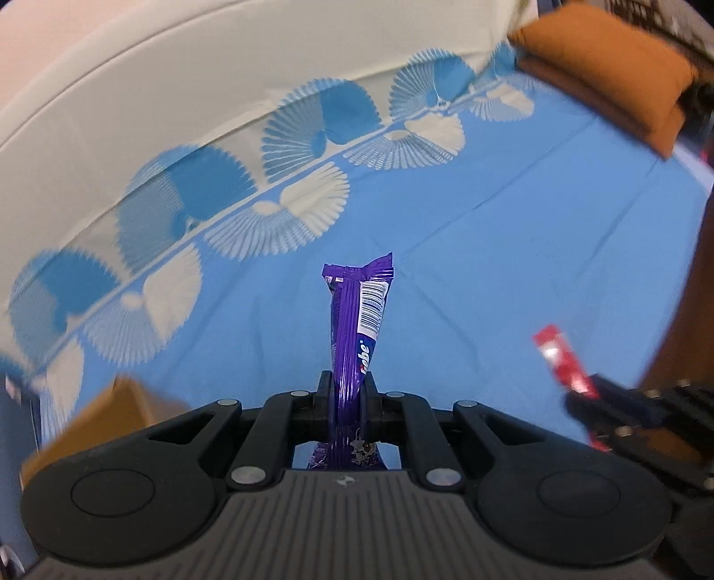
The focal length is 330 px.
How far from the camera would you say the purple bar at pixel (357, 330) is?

Approx. 14.4 centimeters.

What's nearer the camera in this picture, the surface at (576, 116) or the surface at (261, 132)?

The surface at (261, 132).

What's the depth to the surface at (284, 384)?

Approx. 39.1 centimeters.

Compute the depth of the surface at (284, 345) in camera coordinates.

Approx. 41.8 centimeters.

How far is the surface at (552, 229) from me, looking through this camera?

Approx. 44.3 centimeters.

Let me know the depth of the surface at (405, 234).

Approx. 48.1 centimeters.

